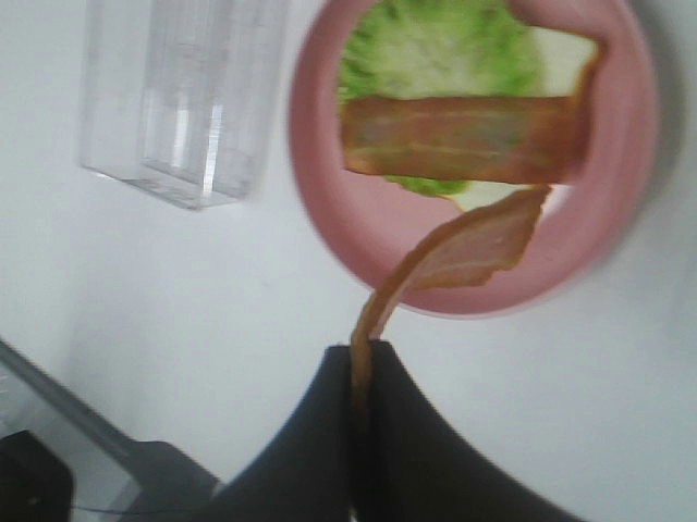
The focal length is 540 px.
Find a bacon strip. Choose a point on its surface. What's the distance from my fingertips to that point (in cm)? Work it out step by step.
Where the fingertips would meet: at (349, 383), depth: about 12.0 cm
Bacon strip: at (482, 138), depth: about 27.8 cm
Ahead = object depth - fingertip depth = 27.8 - 12.0 = 15.8 cm
Right of the fingertips: about 6.8 cm
Down from the fingertips: about -8.4 cm
Distance = sqrt(ahead^2 + right^2 + down^2) = sqrt(15.8^2 + 6.8^2 + (-8.4)^2) = 19.1 cm
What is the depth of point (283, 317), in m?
0.391
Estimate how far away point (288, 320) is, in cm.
38.9
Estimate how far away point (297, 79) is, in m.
0.337
